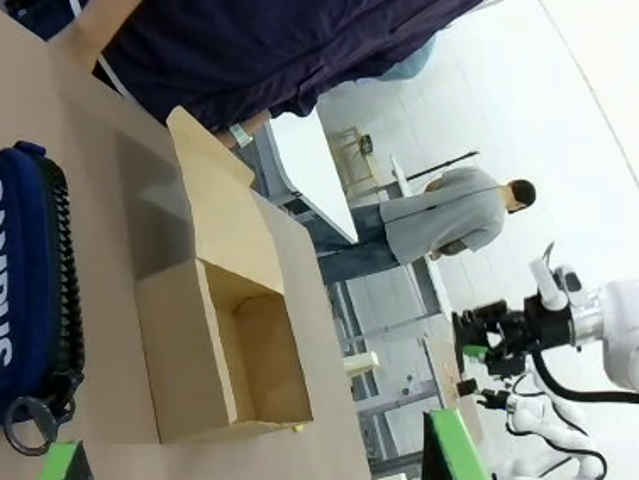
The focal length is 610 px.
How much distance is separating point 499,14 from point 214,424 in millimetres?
5295

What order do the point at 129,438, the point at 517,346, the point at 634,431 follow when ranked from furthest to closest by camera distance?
the point at 634,431
the point at 517,346
the point at 129,438

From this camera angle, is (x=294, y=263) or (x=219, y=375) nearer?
(x=219, y=375)

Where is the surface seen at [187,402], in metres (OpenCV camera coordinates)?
(-0.133, 0.167, 0.603)

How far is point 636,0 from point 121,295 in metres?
5.35

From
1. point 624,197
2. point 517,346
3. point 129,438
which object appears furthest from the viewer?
point 624,197

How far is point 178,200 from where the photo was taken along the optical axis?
0.84m

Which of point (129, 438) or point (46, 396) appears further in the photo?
point (129, 438)

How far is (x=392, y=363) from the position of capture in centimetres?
401.0

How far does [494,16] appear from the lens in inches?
200.69

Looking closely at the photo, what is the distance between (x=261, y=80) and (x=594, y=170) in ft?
13.43

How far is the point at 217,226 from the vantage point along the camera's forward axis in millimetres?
715

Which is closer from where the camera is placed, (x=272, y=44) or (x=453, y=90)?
(x=272, y=44)

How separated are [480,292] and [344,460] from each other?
136.63 inches

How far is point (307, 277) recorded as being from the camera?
1271 mm

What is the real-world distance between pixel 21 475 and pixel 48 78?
434 mm

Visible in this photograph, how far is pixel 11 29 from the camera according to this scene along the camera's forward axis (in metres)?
0.59

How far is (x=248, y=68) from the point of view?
0.85 metres

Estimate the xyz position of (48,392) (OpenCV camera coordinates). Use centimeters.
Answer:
(-18.3, 10.4, 38.0)

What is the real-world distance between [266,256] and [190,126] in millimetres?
209

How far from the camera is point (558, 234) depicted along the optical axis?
430.0 cm

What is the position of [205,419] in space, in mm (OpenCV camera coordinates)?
(-112, 181, 591)

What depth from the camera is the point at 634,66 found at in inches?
173.94
